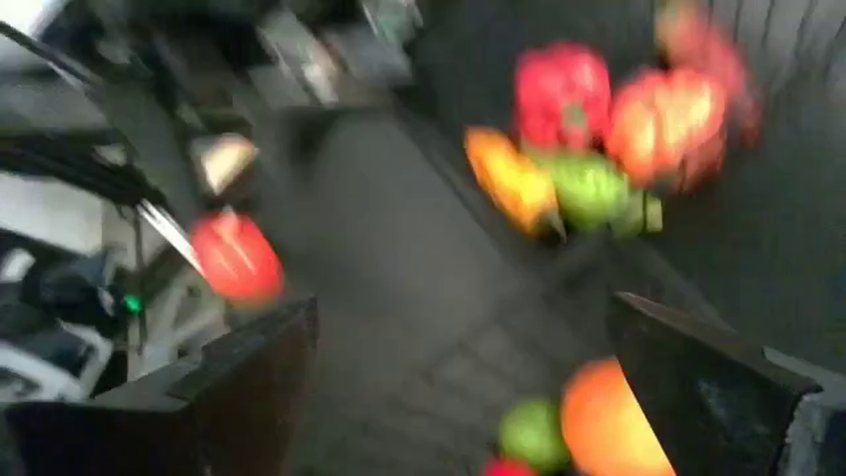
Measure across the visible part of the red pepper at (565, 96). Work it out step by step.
Physical span ≈ 6.7 cm
Endpoints: (517, 96), (610, 96)
Span in pixels = 610 - 517 = 93 px
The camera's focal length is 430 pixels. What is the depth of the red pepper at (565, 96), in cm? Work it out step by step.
Distance = focal length * physical span / span in pixels = 430 * 6.7 / 93 = 31.0 cm
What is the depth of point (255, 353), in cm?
7.5
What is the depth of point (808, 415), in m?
0.06
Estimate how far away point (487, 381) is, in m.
0.36
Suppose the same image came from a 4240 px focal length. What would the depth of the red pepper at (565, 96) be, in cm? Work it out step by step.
Distance = focal length * physical span / span in pixels = 4240 * 6.7 / 93 = 305.5 cm
